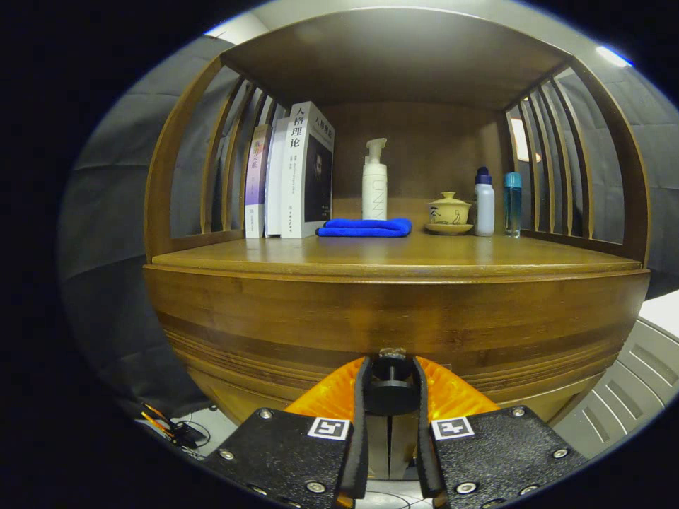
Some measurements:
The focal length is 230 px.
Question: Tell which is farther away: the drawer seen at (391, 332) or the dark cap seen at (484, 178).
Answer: the dark cap

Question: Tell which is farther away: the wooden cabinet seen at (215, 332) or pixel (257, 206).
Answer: pixel (257, 206)

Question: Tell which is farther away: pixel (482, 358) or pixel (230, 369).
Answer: pixel (230, 369)

